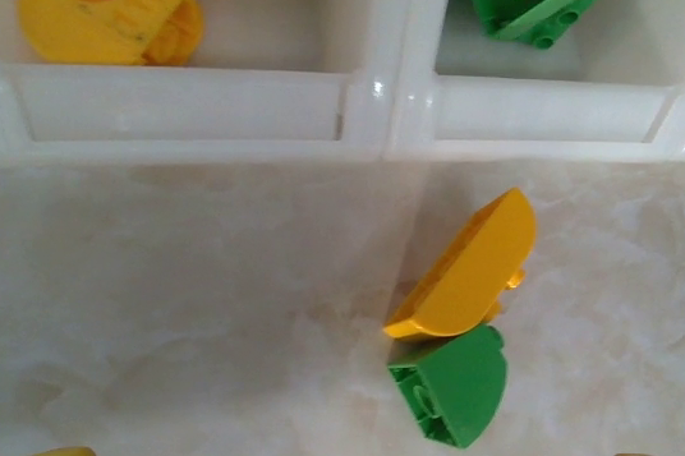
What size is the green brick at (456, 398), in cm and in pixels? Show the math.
Actual span ≈ 3.5 cm
Edges: (442, 339), (468, 446)
Span in pixels = √((468 − 442)² + (446 − 339)²) = 110 px
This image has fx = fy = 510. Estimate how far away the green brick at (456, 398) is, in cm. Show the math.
Depth = focal length × actual span ÷ span in pixels = 510 × 3.5 ÷ 110 = 16.2 cm
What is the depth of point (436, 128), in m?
0.163
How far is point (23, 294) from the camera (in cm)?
16.6
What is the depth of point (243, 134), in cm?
14.9
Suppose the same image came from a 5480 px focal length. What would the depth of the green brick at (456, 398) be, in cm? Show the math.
Depth = focal length × actual span ÷ span in pixels = 5480 × 3.5 ÷ 110 = 174.4 cm
